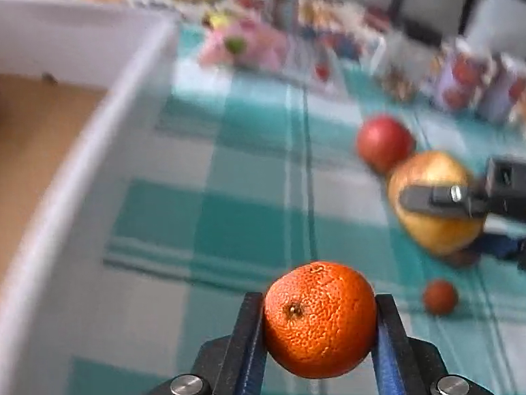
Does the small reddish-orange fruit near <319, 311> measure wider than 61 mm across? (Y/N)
N
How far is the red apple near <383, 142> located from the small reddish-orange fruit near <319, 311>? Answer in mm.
around 354 mm
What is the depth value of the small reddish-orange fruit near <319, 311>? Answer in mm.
around 105 mm
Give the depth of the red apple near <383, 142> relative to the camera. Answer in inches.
around 17.4 in
